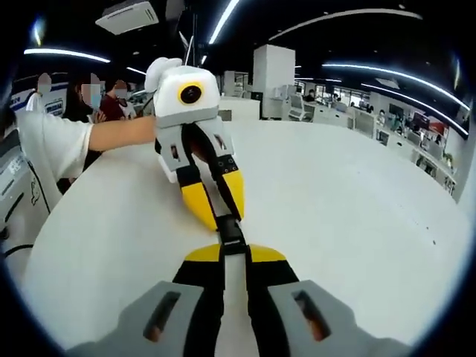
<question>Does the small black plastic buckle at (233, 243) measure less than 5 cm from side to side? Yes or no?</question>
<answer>yes</answer>
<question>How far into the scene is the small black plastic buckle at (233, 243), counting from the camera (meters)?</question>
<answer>0.134 m</answer>
